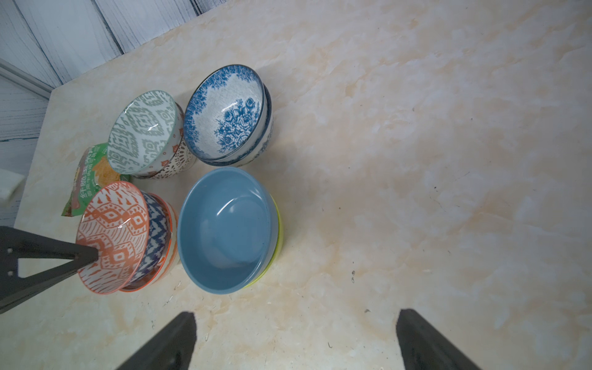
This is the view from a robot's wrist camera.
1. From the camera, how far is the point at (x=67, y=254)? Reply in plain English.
About 22.0cm.
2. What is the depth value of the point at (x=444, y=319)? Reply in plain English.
About 19.0cm.
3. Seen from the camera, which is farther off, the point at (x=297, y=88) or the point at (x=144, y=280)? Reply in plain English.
That's the point at (x=297, y=88).
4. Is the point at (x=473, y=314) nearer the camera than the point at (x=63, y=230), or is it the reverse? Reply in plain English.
It looks like the point at (x=473, y=314) is nearer.
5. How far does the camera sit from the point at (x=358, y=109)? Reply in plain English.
About 26.4cm from the camera.
